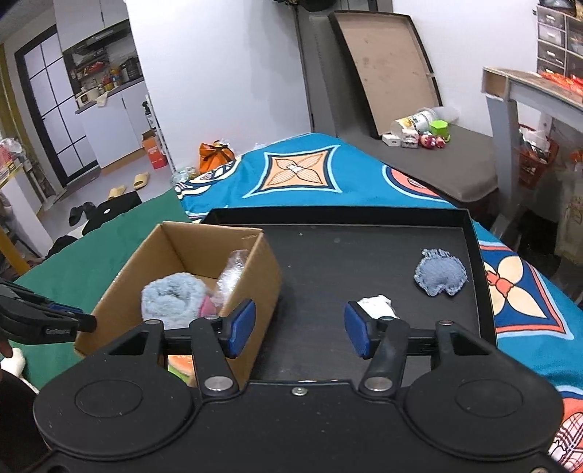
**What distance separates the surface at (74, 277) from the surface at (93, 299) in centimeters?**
12.0 cm

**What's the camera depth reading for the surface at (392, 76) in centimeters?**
64.4 cm

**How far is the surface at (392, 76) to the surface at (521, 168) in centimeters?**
45.1 cm

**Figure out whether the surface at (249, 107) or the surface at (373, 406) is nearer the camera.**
The surface at (373, 406)

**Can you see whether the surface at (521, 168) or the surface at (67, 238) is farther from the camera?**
The surface at (67, 238)

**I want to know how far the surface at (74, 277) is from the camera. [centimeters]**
39.9 cm

